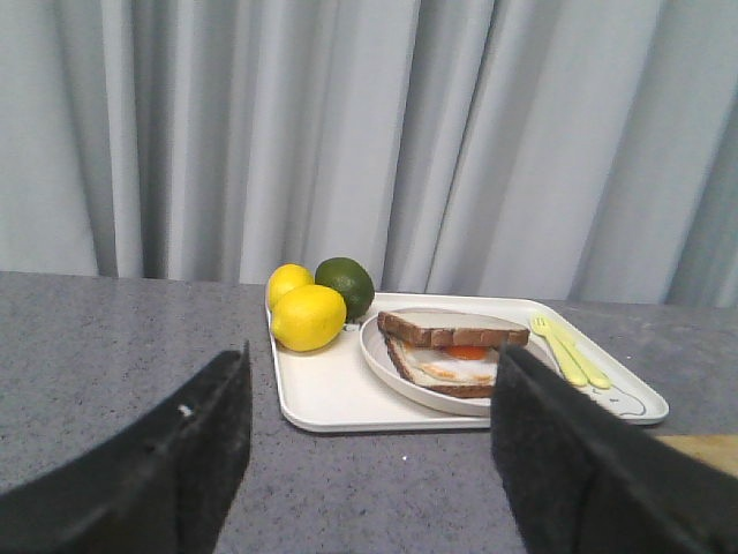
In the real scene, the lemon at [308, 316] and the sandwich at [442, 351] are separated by 13.3 centimeters, point to point.
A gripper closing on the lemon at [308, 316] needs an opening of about 7.2 centimeters.
